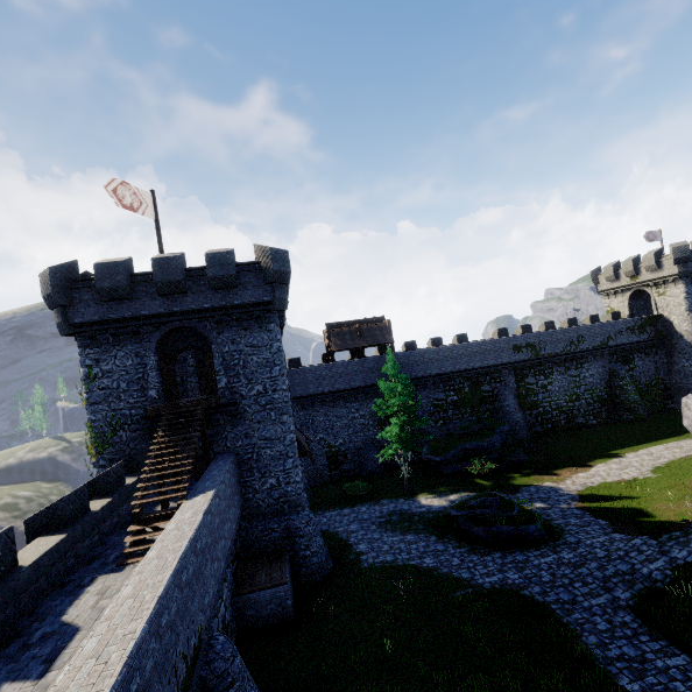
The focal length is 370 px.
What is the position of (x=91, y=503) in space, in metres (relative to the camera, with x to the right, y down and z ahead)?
(-9.37, 5.82, 13.70)

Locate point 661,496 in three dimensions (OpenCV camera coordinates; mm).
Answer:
(17825, 8557, 20982)

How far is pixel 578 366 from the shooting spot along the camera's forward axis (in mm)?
39041

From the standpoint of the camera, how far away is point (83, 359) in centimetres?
1838

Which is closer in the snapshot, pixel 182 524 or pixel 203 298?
pixel 182 524

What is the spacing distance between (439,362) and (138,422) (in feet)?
85.6

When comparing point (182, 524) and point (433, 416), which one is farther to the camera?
point (433, 416)

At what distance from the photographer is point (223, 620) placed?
44.7ft

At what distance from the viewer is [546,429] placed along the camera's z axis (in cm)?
3807

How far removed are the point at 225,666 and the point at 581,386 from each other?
40297 millimetres

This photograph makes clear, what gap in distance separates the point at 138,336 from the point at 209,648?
1380 cm

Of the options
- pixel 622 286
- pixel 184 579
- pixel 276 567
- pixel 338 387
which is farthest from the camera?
pixel 622 286

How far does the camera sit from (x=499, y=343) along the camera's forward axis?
122 feet

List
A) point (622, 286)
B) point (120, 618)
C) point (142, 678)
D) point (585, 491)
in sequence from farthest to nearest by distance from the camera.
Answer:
point (622, 286) → point (585, 491) → point (120, 618) → point (142, 678)

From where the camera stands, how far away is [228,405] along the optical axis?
19042mm

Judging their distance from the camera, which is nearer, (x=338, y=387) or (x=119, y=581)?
(x=119, y=581)

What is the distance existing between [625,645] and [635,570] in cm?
367

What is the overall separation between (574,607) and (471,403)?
2357 centimetres

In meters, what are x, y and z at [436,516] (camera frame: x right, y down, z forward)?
(5.62, 10.65, 23.13)

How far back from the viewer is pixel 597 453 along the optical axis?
97.6ft

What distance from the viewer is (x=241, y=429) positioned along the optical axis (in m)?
19.5

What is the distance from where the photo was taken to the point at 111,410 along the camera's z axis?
18448 mm

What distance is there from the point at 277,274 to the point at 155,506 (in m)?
12.0
